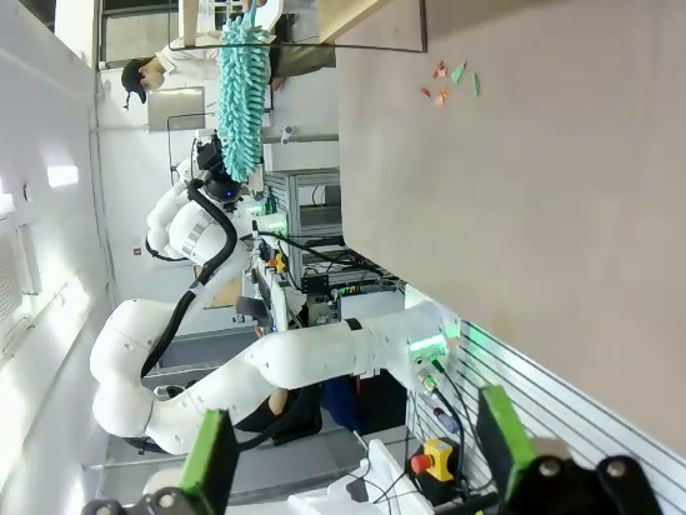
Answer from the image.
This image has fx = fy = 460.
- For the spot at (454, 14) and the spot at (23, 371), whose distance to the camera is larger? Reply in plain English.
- My answer is the spot at (23, 371).
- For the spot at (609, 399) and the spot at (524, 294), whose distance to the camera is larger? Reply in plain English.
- My answer is the spot at (524, 294).
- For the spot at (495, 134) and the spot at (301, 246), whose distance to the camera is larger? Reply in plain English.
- My answer is the spot at (301, 246).
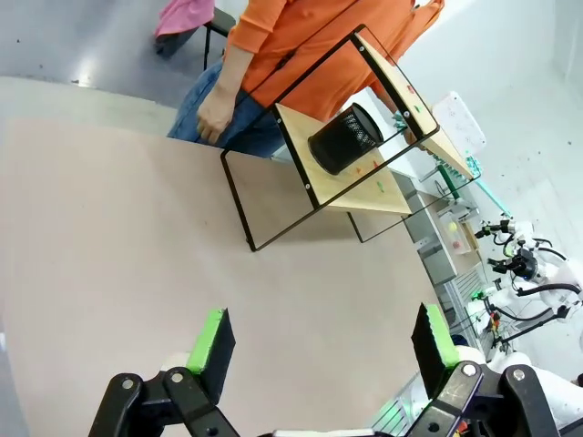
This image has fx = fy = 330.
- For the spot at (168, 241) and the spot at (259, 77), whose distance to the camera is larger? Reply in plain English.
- My answer is the spot at (259, 77).
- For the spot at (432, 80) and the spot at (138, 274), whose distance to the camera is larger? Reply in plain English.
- My answer is the spot at (432, 80).
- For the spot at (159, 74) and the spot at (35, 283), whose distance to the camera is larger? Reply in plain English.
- My answer is the spot at (159, 74).
